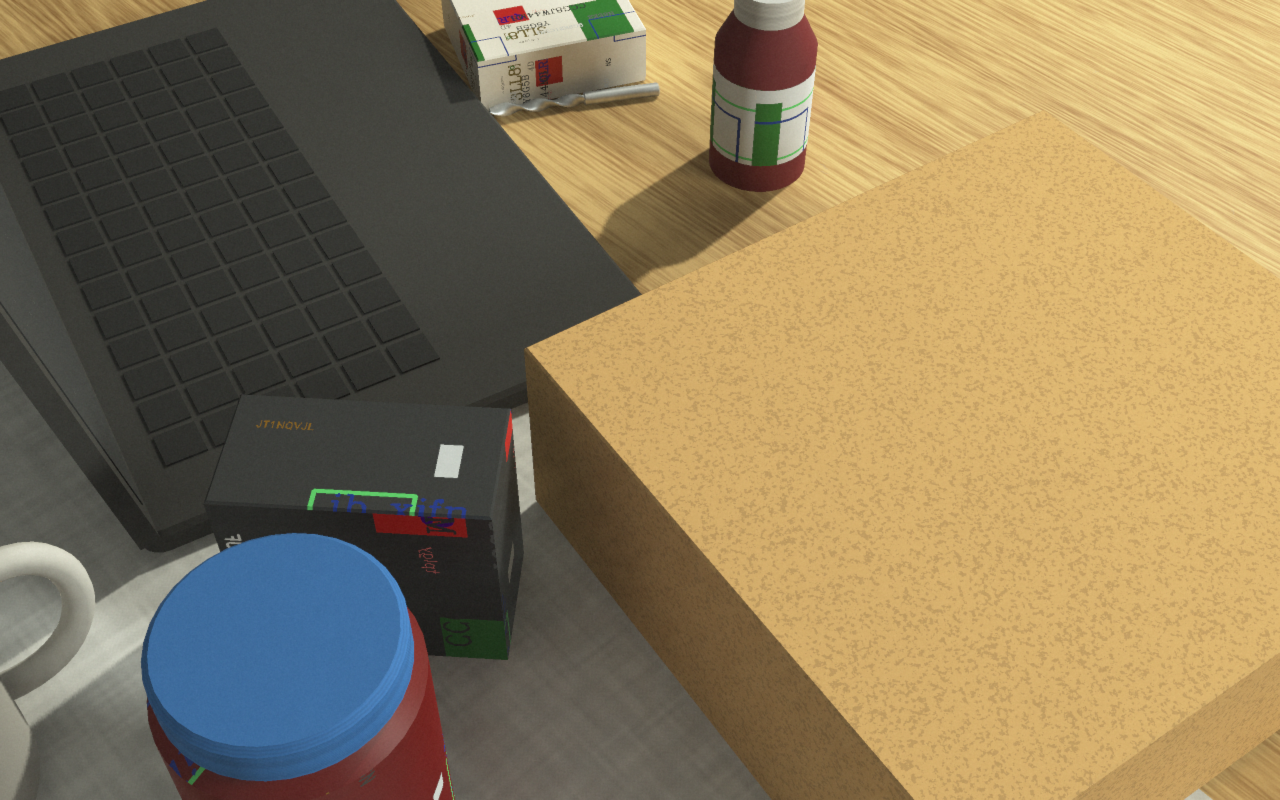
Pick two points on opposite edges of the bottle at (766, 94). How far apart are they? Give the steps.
Real size ≈ 4.3 cm
Edge pixels: (712, 92), (811, 97)
Size in the image = √((811 - 712)² + (97 - 92)²) = 99 px
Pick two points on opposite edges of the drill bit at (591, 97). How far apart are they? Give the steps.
Real size ≈ 8.4 cm
Edge pixels: (489, 111), (659, 88)
Size in the image = √((659 - 489)² + (111 - 88)²) = 172 px
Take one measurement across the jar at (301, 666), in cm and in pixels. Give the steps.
Real size ≈ 7.1 cm
Edge pixels: (141, 666), (429, 666)
Size in the image = 429 - 141 = 288 px
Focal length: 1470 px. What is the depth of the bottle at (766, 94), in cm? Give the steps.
Distance from the camera = focal length × real size / size in the image = 1470 × 4.3 / 99 = 63.8 cm
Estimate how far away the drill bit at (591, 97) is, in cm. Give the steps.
Distance from the camera = focal length × real size / size in the image = 1470 × 8.4 / 172 = 71.8 cm
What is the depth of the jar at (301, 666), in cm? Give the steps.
Distance from the camera = focal length × real size / size in the image = 1470 × 7.1 / 288 = 36.2 cm
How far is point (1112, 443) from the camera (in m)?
0.462
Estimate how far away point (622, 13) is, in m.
0.716
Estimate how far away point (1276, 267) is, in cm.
64.1
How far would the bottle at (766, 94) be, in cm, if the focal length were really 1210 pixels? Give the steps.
Distance from the camera = focal length × real size / size in the image = 1210 × 4.3 / 99 = 52.6 cm
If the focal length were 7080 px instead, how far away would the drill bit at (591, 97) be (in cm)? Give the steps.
Distance from the camera = focal length × real size / size in the image = 7080 × 8.4 / 172 = 345.8 cm
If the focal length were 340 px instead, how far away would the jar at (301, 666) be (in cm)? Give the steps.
Distance from the camera = focal length × real size / size in the image = 340 × 7.1 / 288 = 8.4 cm
